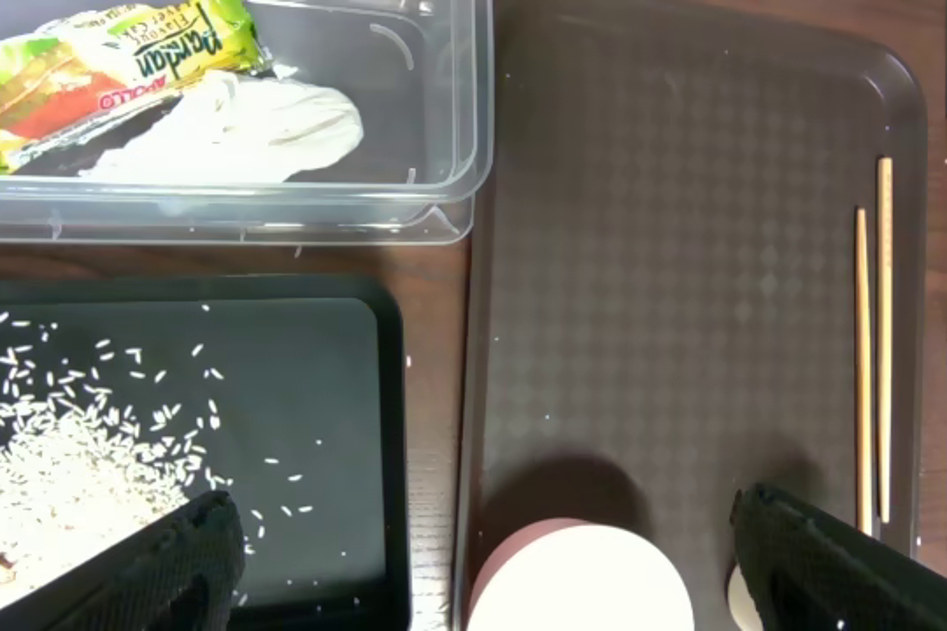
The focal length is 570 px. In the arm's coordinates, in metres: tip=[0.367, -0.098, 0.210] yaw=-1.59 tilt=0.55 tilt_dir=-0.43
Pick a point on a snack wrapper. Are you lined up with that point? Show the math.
Snack wrapper: pixel (102, 79)
Going straight down, the gripper lands at: (383, 396)
Gap right in the picture: about -0.134 m
Gap up in the picture: about 0.147 m
Picture right, in the arm's axes = (cos(yaw), sin(yaw)) = (cos(-1.59), sin(-1.59)) = (-0.019, -1.000)
Picture up, in the arm's axes = (-sin(yaw), cos(yaw)) = (1.000, -0.019)
Move = gap right * picture right + gap up * picture up = -0.134 * (-0.019, -1.000) + 0.147 * (1.000, -0.019) = (0.150, 0.131) m
New position = tip + move = (0.367, -0.098) + (0.150, 0.131) = (0.517, 0.033) m
Length of the move = sqrt(0.150^2 + 0.131^2) = 0.199 m
Lined up (within 0.02 m)? 0.199 >= 0.02, so no
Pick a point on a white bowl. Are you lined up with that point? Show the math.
White bowl: pixel (576, 579)
Going straight down, the gripper lands at: (383, 396)
Gap right in the picture: about 0.092 m
Gap up in the picture: about -0.087 m
Picture right, in the arm's axes = (cos(yaw), sin(yaw)) = (cos(-1.59), sin(-1.59)) = (-0.019, -1.000)
Picture up, in the arm's axes = (-sin(yaw), cos(yaw)) = (1.000, -0.019)
Move = gap right * picture right + gap up * picture up = 0.092 * (-0.019, -1.000) + (-0.087) * (1.000, -0.019) = (-0.089, -0.090) m
New position = tip + move = (0.367, -0.098) + (-0.089, -0.090) = (0.278, -0.188) m
Length of the move = sqrt((-0.089)^2 + (-0.090)^2) = 0.127 m
Lined up (within 0.02 m)? 0.127 >= 0.02, so no
